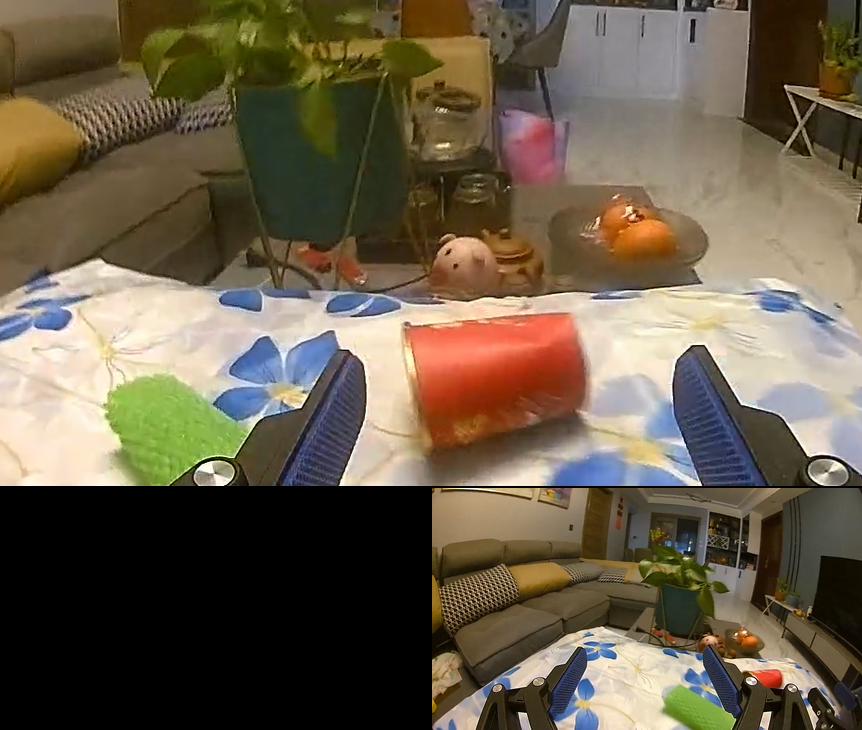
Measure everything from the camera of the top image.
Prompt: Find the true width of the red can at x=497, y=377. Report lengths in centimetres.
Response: 5.6

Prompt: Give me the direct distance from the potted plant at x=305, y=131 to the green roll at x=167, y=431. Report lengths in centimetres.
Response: 25.4

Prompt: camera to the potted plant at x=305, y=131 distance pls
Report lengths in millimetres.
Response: 409

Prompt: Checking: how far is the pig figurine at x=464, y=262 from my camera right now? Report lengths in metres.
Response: 0.624

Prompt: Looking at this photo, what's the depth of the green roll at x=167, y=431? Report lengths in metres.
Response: 0.213

